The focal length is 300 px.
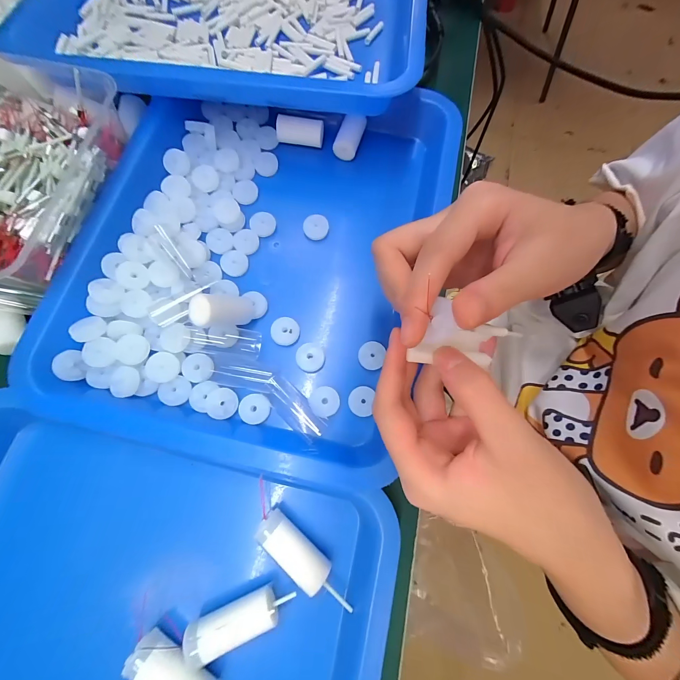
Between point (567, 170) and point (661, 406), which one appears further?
point (567, 170)

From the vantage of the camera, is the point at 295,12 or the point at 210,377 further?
the point at 295,12

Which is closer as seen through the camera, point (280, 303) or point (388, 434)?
point (388, 434)

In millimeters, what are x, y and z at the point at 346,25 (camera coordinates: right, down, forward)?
(6, -290, 275)

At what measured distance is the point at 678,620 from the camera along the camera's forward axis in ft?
0.64

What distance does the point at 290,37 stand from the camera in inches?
10.65

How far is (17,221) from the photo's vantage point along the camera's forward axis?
20.3 centimetres

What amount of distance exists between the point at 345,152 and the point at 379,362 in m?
0.19

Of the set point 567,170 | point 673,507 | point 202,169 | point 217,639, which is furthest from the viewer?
point 567,170

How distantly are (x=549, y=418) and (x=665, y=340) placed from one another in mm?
106

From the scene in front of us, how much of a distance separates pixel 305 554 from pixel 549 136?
1818 mm

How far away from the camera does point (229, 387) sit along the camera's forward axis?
21.0cm

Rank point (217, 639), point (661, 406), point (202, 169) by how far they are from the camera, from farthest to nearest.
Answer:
point (202, 169), point (661, 406), point (217, 639)

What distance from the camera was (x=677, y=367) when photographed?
200 millimetres

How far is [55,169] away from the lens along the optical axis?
8.56 inches

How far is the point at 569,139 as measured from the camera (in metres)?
1.33

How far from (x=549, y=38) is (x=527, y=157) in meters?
0.74

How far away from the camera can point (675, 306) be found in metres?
0.20

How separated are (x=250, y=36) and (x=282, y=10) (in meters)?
0.05

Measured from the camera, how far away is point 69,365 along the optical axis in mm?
204

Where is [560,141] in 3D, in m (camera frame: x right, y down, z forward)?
(0.987, -0.885, 1.335)

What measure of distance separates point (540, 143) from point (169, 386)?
1774 mm

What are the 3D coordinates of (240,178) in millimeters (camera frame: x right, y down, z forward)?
(-87, -142, 263)
